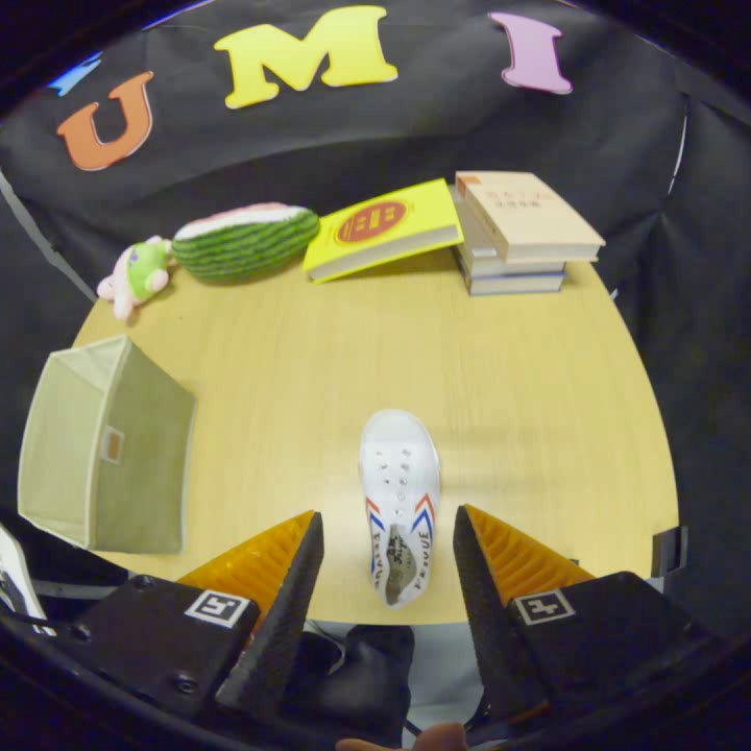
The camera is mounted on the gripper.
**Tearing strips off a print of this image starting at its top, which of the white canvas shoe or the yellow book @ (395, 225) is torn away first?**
The yellow book.

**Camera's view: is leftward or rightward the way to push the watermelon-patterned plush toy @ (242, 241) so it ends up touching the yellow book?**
Rightward.

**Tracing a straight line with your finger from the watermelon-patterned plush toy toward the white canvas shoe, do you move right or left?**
Right.

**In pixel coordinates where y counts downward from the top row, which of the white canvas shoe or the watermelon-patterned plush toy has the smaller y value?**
The watermelon-patterned plush toy.

